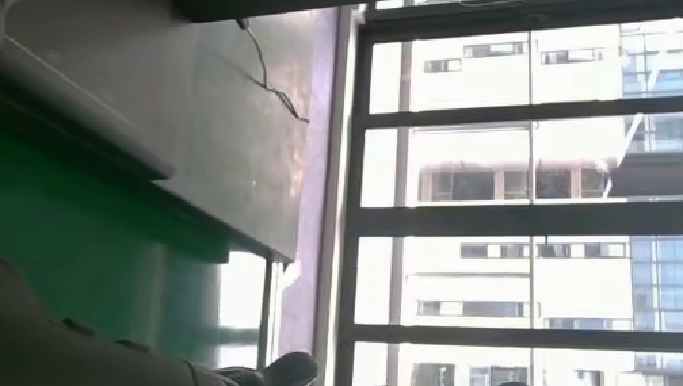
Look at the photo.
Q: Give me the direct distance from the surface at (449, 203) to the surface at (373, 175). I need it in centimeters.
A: 37.4 cm
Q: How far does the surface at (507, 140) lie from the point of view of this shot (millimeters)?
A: Somewhere near 2368 mm.
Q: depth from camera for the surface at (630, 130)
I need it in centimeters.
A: That's 217.6 cm.
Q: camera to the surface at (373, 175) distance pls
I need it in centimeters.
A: Close to 257.2 cm.
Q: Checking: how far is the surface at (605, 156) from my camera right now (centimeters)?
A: Its depth is about 218.6 cm.
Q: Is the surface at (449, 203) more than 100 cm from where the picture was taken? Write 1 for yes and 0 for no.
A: 1
